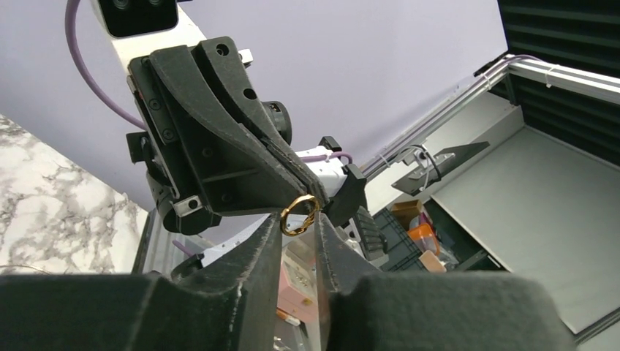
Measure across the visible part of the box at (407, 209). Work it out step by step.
Physical size ≈ 27.1 cm
Edge pixels: (397, 220), (417, 200)
Apparent size = sqrt((417 - 397)^2 + (220 - 200)^2) = 28 px
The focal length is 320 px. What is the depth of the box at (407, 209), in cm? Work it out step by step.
Distance = focal length * physical size / apparent size = 320 * 27.1 / 28 = 309.7 cm
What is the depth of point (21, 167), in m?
0.52
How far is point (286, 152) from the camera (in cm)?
16.2
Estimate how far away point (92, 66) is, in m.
0.60
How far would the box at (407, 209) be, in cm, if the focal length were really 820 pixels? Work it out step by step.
Distance = focal length * physical size / apparent size = 820 * 27.1 / 28 = 793.6 cm
